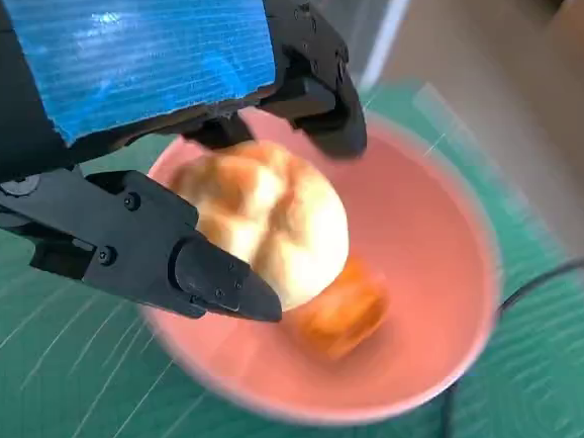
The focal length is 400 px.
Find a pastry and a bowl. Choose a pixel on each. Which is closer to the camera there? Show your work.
Pastry: pixel (342, 314), depth ≈ 22.2 cm
Bowl: pixel (438, 249), depth ≈ 25.1 cm
Depths: 22.2 < 25.1
Answer: pastry
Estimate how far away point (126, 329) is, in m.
0.26
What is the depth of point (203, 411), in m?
0.24
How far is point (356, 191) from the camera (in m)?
0.29
